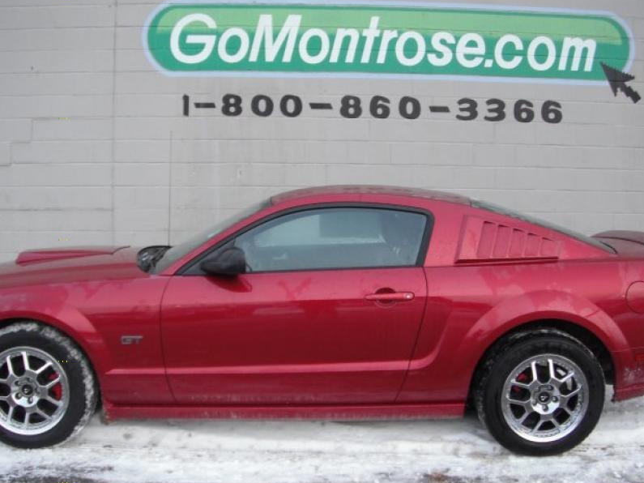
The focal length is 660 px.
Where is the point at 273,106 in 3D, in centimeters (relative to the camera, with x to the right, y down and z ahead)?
(-49, -136, 676)

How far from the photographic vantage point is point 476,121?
6923mm

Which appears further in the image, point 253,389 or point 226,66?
point 226,66

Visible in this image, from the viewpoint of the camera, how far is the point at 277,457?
3599 mm

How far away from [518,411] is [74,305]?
246 centimetres

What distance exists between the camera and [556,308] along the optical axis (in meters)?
3.53

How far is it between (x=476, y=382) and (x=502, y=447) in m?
0.40

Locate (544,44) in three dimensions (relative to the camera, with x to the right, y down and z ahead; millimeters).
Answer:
(2293, -2028, 6965)

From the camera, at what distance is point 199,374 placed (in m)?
3.51

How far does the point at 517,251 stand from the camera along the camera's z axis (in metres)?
3.68

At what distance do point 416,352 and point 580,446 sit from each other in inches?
45.2

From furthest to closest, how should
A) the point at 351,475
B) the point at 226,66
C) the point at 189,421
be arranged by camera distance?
the point at 226,66
the point at 189,421
the point at 351,475

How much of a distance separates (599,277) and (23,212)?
5570 mm

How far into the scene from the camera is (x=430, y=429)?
391cm

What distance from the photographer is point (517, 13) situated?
22.8 ft

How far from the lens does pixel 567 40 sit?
699 cm

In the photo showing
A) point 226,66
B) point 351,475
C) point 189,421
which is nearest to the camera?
point 351,475

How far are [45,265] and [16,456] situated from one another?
1126mm

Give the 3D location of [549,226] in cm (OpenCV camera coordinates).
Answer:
(132, -9, 387)

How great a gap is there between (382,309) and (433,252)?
442 mm

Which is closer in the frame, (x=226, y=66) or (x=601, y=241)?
(x=601, y=241)

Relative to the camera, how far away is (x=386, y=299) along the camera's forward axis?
11.5 ft
